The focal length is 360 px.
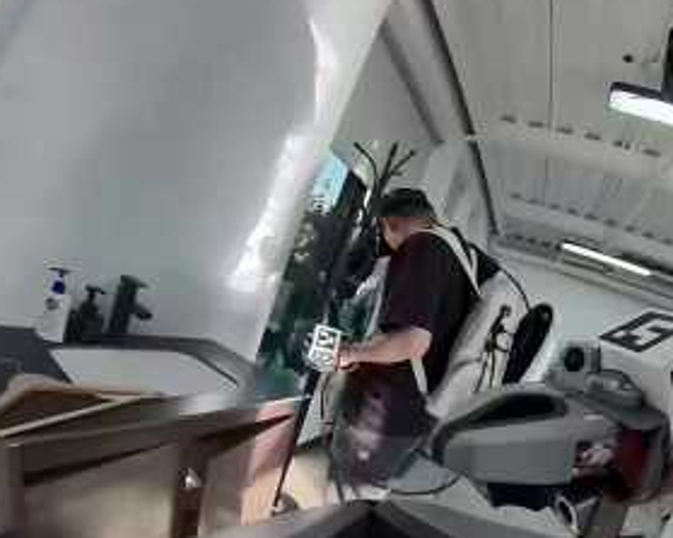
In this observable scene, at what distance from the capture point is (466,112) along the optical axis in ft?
9.171

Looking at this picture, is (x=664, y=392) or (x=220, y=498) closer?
(x=664, y=392)

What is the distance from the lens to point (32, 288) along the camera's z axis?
772 mm

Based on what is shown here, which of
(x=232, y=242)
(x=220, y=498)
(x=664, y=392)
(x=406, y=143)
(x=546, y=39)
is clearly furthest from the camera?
(x=406, y=143)

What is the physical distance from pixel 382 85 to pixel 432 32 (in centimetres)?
45.0

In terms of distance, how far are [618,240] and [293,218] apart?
3.751 m

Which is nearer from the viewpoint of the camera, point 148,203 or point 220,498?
point 220,498

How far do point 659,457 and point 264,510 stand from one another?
3.775ft

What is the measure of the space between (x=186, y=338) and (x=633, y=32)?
250.9 centimetres

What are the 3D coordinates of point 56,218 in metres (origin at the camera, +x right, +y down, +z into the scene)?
(-0.684, -0.144, 0.797)

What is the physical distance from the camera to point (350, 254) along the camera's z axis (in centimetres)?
143.6

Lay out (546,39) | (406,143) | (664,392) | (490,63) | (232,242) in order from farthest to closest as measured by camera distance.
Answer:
(406,143), (490,63), (546,39), (232,242), (664,392)

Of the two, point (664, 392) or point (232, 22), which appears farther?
point (232, 22)

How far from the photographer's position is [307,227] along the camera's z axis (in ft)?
6.991

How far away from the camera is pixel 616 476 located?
15.9 centimetres

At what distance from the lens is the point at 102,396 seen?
604 mm

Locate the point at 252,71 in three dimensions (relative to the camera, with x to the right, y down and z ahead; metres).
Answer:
(-0.282, -0.661, 1.166)

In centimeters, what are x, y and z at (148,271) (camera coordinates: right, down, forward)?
(-56.7, -0.4, 105.5)

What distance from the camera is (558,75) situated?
203.5 centimetres

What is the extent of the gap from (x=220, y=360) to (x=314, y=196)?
1.222 metres

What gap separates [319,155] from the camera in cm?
157.7

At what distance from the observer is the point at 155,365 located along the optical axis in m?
0.900

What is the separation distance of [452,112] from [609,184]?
163.4 cm
